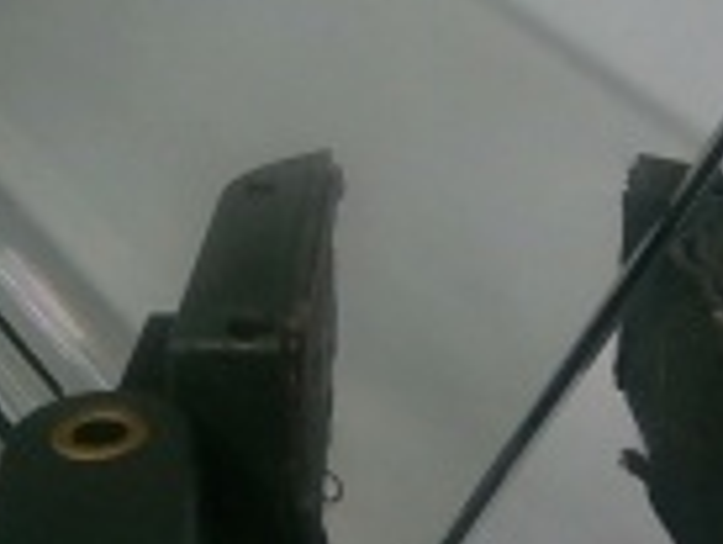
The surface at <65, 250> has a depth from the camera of 0.202 meters.
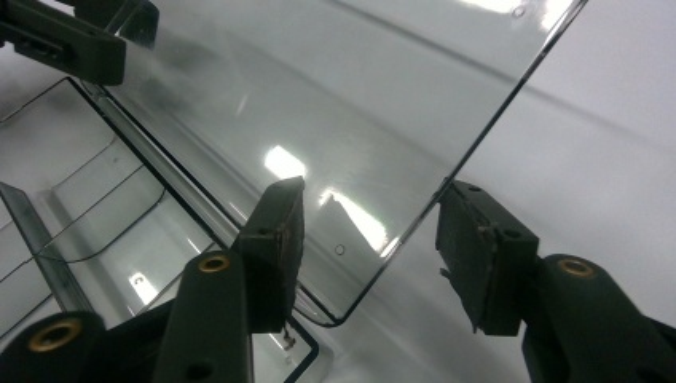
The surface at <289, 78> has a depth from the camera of 0.209 meters.
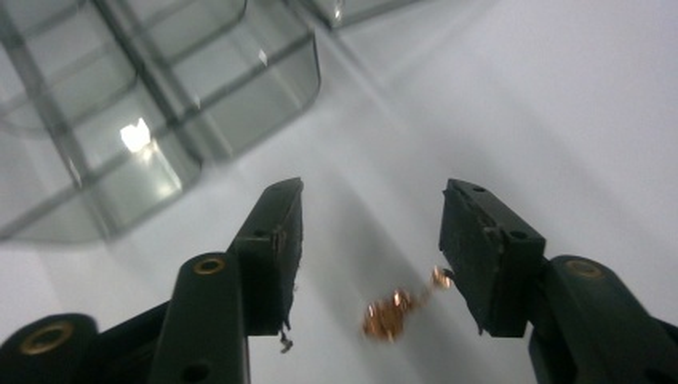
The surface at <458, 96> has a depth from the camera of 0.159 meters.
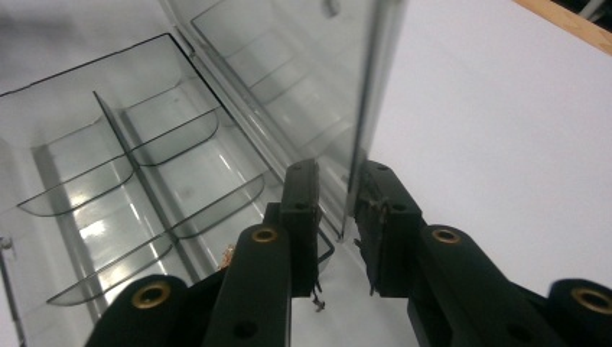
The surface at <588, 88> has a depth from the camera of 0.265 meters.
